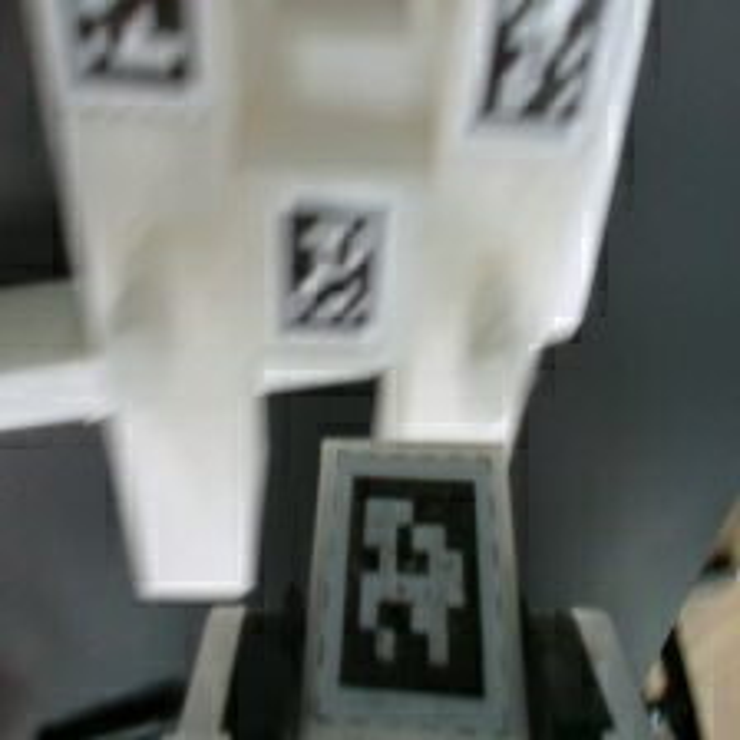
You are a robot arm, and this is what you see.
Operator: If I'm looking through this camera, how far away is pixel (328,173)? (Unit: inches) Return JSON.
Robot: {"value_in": 4.1}
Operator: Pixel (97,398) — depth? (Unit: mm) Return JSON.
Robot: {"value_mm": 238}
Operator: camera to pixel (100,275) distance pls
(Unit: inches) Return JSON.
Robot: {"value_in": 4.4}
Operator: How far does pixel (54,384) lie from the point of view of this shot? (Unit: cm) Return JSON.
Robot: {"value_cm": 23.1}
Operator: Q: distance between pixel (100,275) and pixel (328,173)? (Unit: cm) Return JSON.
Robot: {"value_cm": 5.0}
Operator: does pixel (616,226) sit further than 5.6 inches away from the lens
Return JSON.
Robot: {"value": true}
